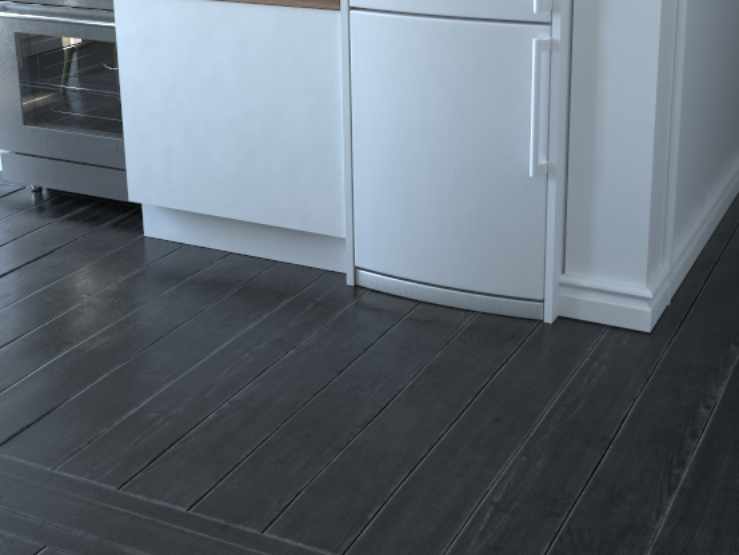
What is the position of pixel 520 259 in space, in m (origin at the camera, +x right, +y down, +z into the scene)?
(0.41, -0.05, 3.15)

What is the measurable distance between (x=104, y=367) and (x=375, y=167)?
0.89 m

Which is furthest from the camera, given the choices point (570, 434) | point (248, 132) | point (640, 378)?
point (248, 132)

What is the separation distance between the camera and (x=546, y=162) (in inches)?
119

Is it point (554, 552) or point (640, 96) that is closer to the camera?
point (554, 552)

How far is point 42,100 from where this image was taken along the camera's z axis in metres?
4.01

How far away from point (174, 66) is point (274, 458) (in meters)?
1.38

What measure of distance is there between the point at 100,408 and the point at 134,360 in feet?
0.79

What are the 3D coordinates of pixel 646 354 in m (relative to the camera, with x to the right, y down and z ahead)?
(0.70, 0.19, 3.01)

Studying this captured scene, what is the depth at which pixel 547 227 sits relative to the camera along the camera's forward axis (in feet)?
10.1

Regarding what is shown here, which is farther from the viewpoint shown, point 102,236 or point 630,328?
point 102,236

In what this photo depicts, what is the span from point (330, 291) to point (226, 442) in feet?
2.74

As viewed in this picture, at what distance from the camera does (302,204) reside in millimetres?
3431

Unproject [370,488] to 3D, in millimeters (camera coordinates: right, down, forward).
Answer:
(3, 429, 2486)

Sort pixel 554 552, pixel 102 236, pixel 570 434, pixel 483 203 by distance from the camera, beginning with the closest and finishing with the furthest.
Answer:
pixel 554 552 → pixel 570 434 → pixel 483 203 → pixel 102 236

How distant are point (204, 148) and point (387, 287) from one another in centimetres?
70

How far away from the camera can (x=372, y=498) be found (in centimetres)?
246

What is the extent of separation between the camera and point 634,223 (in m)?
3.05

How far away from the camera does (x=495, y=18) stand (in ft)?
9.57

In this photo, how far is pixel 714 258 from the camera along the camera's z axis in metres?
3.58

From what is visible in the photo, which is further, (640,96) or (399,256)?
(399,256)

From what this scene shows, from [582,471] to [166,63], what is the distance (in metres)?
1.76

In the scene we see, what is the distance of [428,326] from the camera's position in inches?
125
